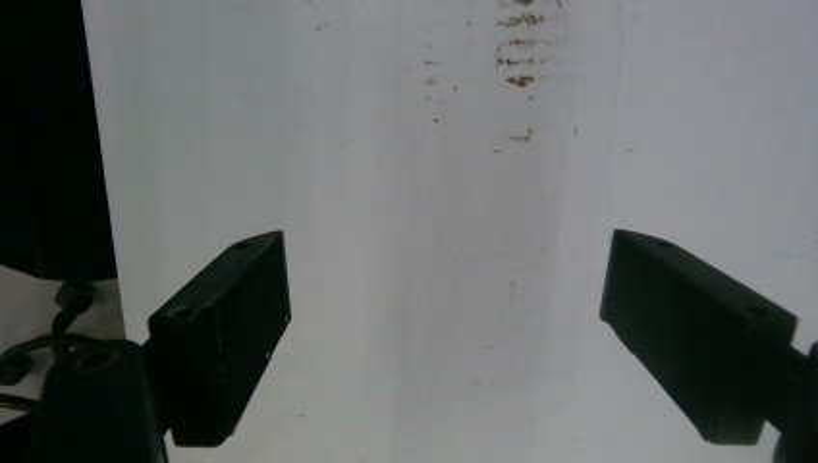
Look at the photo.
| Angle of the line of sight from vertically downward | 13 degrees |
